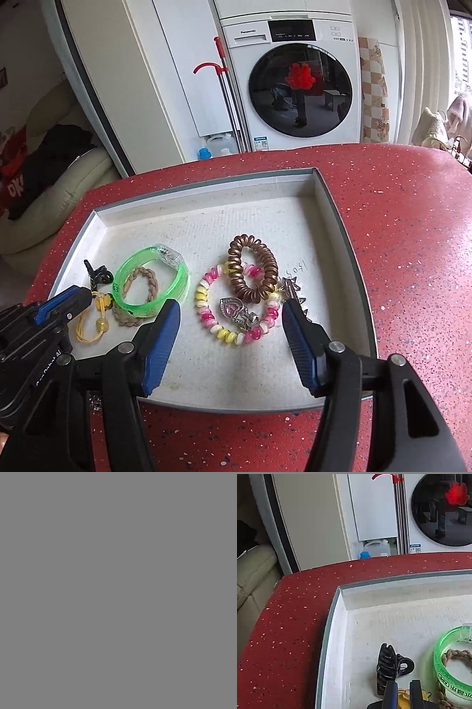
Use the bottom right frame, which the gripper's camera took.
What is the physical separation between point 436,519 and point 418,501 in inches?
5.97

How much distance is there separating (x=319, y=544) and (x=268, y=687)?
76.0 centimetres

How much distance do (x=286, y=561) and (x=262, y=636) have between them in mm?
760

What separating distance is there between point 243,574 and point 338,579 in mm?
563

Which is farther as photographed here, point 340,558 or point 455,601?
point 340,558

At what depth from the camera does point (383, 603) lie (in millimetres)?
229

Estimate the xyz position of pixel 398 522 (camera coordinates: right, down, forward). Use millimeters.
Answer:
(184, -328, 875)

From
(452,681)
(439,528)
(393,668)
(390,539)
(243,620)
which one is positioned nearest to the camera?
(452,681)

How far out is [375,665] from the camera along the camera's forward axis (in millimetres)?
168

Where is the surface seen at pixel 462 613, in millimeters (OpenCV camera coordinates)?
(115, 20, 192)

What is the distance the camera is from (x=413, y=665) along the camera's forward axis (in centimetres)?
14.8

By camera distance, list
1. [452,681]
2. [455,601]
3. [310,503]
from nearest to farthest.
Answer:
[452,681] < [455,601] < [310,503]

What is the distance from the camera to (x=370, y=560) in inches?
13.55

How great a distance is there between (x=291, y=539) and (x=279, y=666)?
77.3 centimetres

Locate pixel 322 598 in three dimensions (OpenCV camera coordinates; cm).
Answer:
(-4.6, 0.9, 28.5)

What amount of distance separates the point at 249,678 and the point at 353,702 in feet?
0.459

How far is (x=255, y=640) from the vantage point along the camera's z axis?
251mm

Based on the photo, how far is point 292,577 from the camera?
368mm

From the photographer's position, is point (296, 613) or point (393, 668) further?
point (296, 613)

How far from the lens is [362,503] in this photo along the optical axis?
1.040 meters

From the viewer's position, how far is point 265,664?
211mm

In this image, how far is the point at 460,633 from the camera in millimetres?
155
